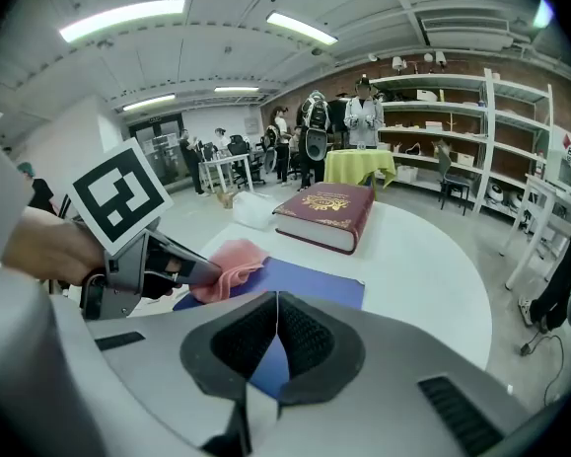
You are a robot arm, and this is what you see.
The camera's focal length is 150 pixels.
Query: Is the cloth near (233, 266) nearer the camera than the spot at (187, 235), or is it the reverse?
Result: cloth near (233, 266)
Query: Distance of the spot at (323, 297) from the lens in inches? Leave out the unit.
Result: 6.7
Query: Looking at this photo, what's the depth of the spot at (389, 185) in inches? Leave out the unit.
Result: 91.1
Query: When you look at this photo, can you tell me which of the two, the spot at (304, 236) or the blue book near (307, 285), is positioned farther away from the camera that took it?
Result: spot at (304, 236)
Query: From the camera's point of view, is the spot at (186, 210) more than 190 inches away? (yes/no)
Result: No
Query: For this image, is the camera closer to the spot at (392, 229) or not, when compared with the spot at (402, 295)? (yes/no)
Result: No
